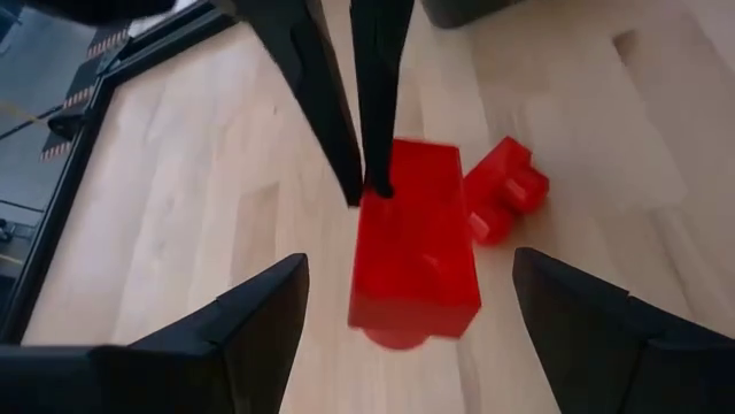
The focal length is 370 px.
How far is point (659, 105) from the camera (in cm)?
22.8
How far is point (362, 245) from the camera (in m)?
0.097
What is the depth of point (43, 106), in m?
3.327
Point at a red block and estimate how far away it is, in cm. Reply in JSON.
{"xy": [415, 298], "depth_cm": 8.8}
